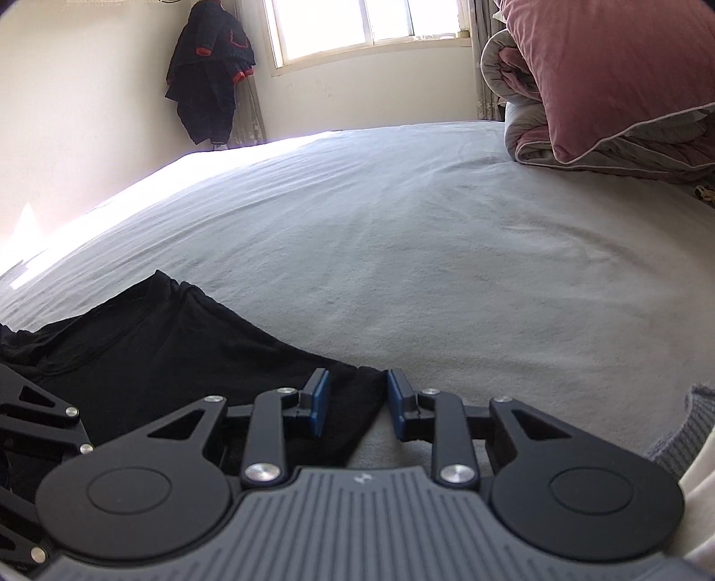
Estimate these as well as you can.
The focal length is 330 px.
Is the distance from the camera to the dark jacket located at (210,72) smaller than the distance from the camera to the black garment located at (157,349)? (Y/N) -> N
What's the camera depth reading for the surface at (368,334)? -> 19.8 cm
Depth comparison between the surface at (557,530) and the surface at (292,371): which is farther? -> The surface at (292,371)
